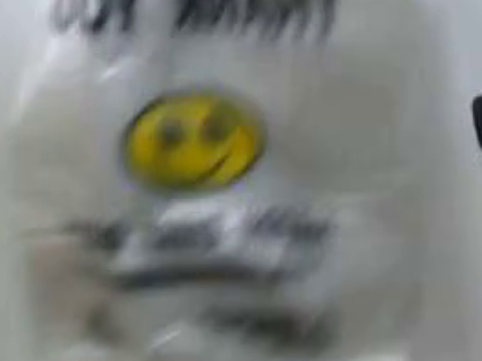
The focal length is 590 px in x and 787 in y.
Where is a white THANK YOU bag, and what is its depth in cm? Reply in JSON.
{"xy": [203, 152], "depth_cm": 47.9}
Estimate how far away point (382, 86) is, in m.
0.417
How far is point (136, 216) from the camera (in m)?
0.478
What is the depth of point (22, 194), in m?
0.510
